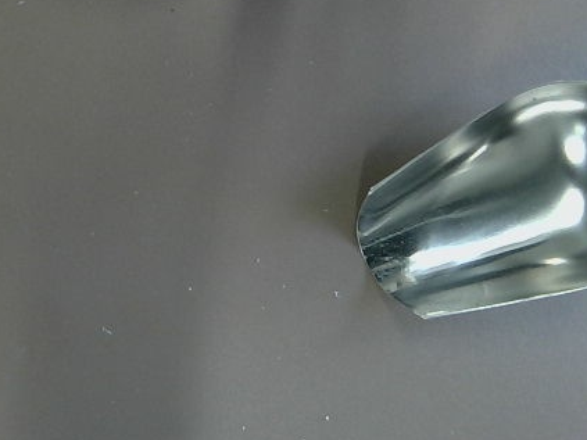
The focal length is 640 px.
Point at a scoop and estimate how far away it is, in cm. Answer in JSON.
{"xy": [522, 200], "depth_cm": 31.0}
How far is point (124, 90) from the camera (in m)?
0.33
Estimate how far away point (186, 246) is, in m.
0.33
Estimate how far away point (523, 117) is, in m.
0.31
